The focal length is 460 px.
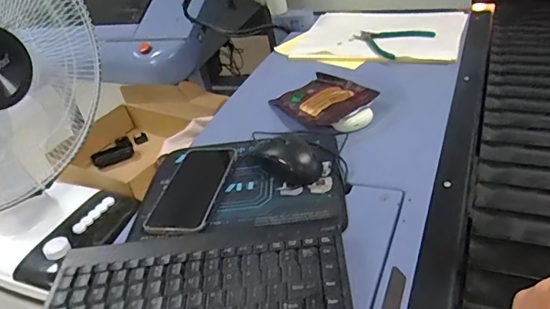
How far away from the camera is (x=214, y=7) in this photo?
4.951 ft

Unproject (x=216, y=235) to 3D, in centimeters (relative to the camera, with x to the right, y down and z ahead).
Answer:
(-6.4, 8.9, 50.5)

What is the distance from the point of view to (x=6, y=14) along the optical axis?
810 mm

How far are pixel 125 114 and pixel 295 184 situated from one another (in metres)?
0.871

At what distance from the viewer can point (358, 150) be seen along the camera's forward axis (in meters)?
0.614

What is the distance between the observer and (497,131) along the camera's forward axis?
1.954 feet

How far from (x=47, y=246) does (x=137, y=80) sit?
2.694ft

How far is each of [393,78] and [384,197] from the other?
0.311 metres

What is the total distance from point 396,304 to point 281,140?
0.842ft

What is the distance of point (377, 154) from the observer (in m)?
0.603

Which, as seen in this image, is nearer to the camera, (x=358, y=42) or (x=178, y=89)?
(x=358, y=42)

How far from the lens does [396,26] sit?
2.930 feet

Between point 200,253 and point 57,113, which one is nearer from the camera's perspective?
point 200,253

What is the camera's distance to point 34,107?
2.858ft

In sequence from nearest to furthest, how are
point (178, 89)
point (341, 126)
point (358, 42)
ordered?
point (341, 126) → point (358, 42) → point (178, 89)

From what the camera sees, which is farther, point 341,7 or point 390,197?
point 341,7

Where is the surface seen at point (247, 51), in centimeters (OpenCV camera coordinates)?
(-14.8, -56.6, 252.8)

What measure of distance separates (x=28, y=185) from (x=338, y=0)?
76.3 cm

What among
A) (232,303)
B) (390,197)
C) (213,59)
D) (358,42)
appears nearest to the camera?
(232,303)

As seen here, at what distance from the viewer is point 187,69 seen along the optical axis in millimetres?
1594

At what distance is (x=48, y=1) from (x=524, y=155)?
0.832 meters

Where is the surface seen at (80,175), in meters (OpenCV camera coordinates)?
(-0.430, 0.047, 1.025)

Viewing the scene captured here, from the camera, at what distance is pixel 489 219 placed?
478 mm
